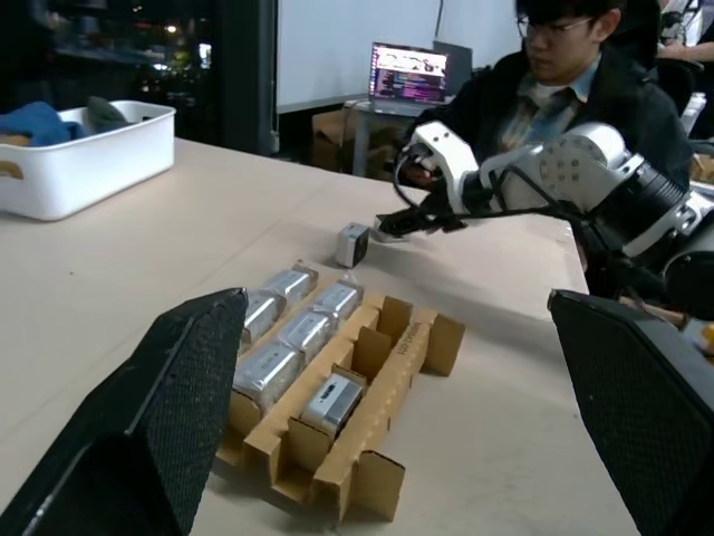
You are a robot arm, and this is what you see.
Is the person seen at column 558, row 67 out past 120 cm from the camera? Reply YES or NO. NO
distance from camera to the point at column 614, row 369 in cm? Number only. 7.7
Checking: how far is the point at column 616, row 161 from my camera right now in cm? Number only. 33.1
